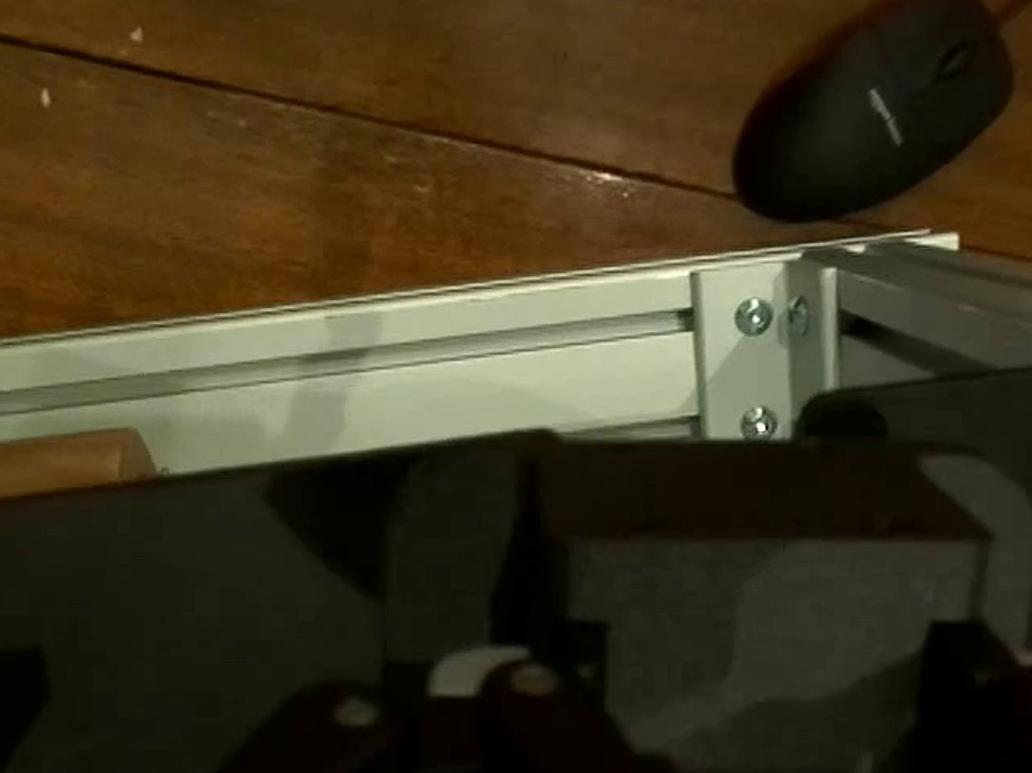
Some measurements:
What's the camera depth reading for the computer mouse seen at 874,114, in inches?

16.7

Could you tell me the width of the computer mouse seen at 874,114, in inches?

2.4

